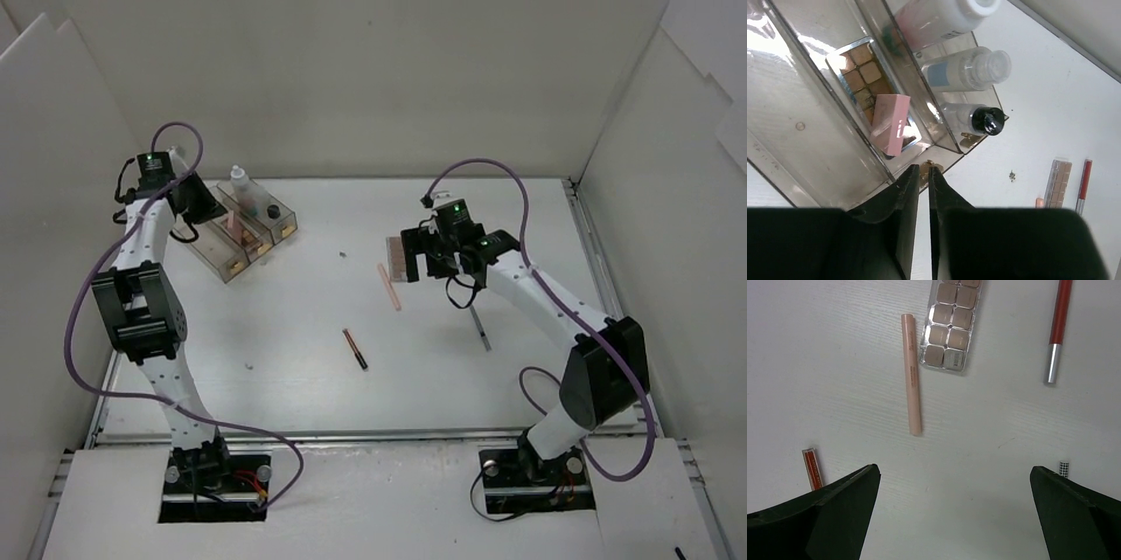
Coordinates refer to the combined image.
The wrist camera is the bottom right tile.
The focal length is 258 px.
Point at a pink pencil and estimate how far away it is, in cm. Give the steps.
Position in the image: (912, 374)
Edges: (908, 314), (916, 436)
Size in pixels = sqrt((916 - 908)^2 + (436 - 314)^2) = 122 px
Physical size: about 13.1 cm
Distance from the camera = focal length * physical size / size in pixels = 258 * 13.1 / 122 = 27.7 cm
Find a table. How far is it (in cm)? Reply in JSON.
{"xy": [961, 443], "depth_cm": 29.0}
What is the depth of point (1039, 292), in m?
0.261
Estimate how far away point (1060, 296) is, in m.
0.252
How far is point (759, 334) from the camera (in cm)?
29.7
